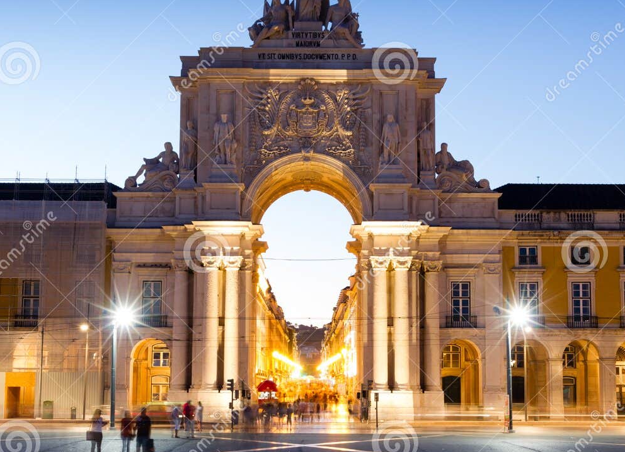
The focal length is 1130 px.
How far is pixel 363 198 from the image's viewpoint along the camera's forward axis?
68658mm

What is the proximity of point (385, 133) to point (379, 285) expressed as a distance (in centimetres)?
917

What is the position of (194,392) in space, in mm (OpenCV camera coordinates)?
(-6971, 9796, 67160)

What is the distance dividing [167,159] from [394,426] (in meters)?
23.5

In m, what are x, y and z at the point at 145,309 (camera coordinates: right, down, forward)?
(-10.39, 5.15, 70.41)

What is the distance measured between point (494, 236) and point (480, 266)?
2.14 metres

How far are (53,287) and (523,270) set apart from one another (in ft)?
96.3

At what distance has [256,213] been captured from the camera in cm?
7126

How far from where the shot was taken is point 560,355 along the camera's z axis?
7112 centimetres

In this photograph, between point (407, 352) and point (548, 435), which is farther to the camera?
point (407, 352)

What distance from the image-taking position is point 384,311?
2667 inches

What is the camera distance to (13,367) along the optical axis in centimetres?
6818

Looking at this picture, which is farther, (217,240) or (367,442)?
(217,240)

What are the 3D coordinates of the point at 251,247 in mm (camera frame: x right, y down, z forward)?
(-3838, 1333, 70733)

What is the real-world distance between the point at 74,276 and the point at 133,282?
147 inches

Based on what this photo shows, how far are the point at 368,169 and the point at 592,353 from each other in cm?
1832

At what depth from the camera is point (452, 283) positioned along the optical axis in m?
71.4

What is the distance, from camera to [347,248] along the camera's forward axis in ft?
252

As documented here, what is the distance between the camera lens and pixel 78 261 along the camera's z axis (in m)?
69.5

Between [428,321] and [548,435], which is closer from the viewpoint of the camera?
[548,435]

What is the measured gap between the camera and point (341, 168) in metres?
69.5
